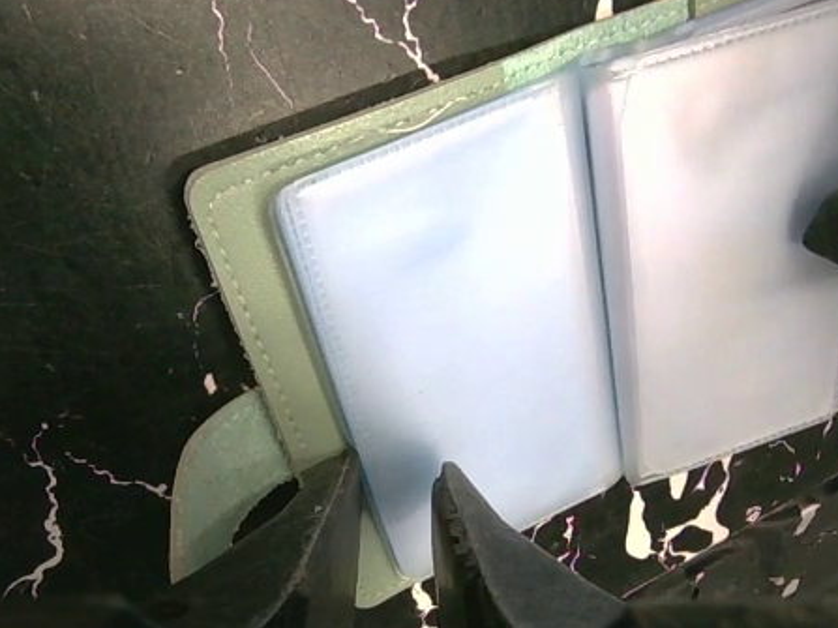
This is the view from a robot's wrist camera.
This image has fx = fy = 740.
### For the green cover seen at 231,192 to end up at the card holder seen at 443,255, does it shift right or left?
right

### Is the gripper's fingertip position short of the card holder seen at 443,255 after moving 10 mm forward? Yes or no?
yes

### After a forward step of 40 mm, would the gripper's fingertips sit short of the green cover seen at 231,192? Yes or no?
no

